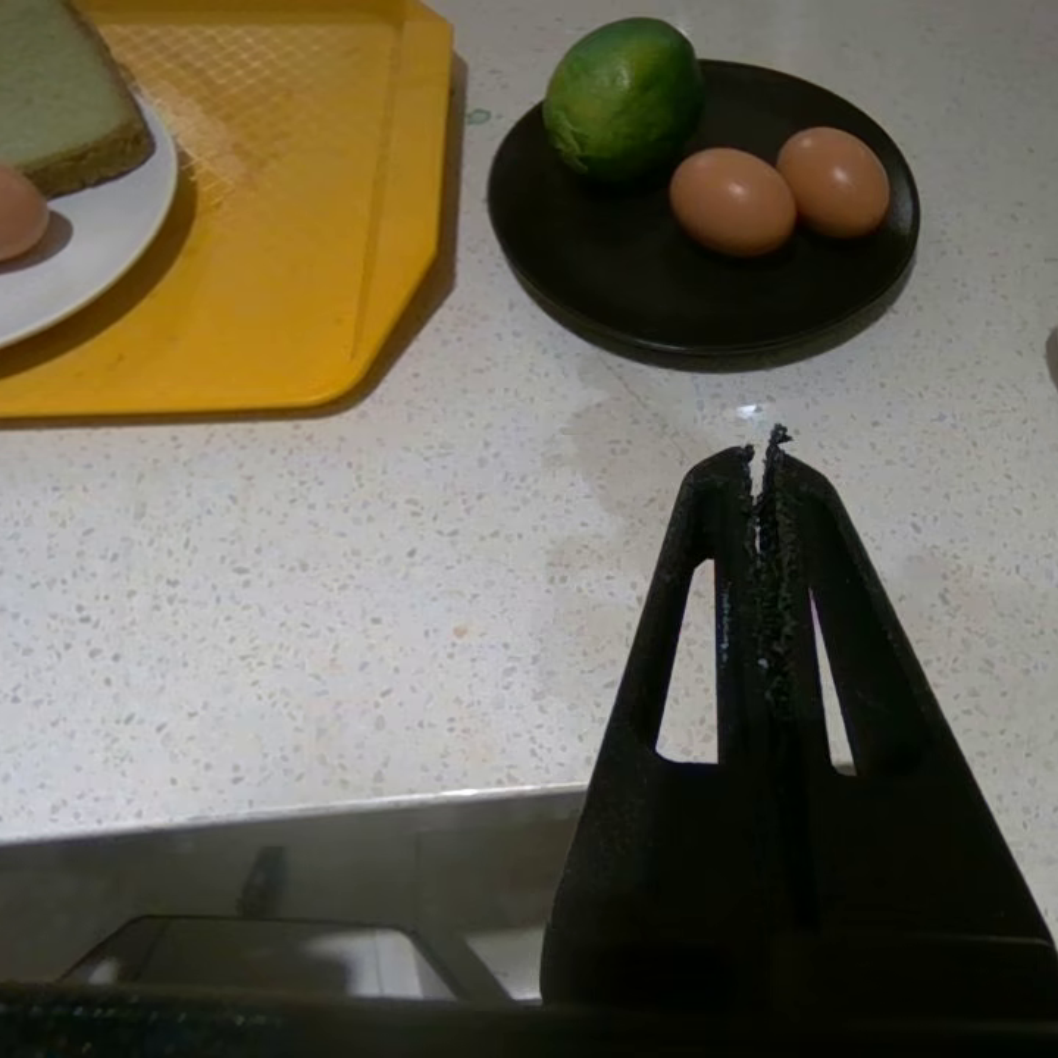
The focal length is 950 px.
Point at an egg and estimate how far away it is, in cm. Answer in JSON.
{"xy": [733, 203], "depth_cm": 41.2}
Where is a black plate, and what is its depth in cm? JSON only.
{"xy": [667, 299], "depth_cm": 42.5}
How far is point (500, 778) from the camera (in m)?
0.322
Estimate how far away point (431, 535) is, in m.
0.366
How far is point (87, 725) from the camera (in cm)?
32.3
